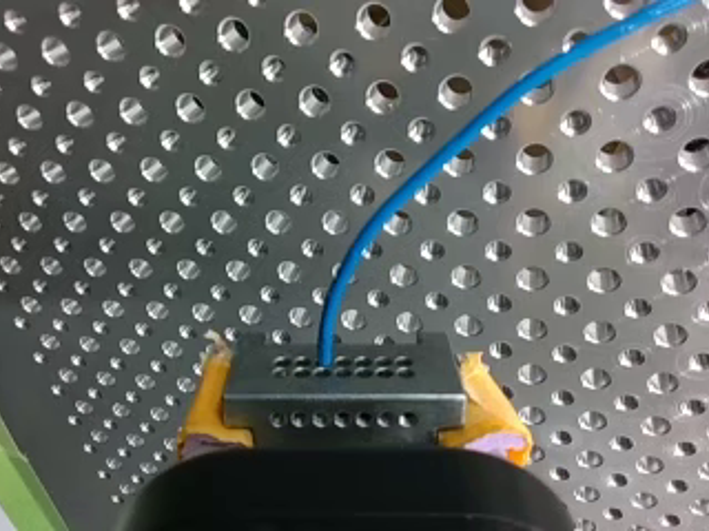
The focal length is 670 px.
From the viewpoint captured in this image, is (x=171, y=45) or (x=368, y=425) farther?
(x=171, y=45)

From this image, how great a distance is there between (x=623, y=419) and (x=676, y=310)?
49 millimetres

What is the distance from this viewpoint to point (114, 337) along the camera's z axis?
0.898ft

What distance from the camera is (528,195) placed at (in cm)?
19.3

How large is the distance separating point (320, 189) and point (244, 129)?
0.096 feet

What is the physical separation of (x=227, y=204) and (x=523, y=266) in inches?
3.84

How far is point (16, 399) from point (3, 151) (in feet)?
0.470

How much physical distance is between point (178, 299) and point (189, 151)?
0.213ft

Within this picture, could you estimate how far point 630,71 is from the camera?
0.552 feet

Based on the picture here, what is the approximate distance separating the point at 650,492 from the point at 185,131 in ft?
0.685

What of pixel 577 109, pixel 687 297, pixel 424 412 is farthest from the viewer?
pixel 687 297

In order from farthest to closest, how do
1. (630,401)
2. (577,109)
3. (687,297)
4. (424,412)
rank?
(630,401) > (687,297) > (577,109) > (424,412)

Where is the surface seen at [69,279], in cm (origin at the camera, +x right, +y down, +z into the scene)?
(-11.3, 0.6, 26.1)

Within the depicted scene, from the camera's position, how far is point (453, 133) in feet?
0.616

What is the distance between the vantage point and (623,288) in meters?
0.203

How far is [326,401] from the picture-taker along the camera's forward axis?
109 mm

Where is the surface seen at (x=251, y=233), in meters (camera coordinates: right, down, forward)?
(-0.035, -0.011, 0.225)

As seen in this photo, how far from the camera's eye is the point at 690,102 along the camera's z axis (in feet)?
0.554

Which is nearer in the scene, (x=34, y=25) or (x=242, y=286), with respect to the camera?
(x=34, y=25)

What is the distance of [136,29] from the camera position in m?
0.193

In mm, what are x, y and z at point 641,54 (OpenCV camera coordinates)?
(69, -51, 165)

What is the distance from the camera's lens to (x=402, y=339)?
0.236 metres

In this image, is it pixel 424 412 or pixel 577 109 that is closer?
pixel 424 412
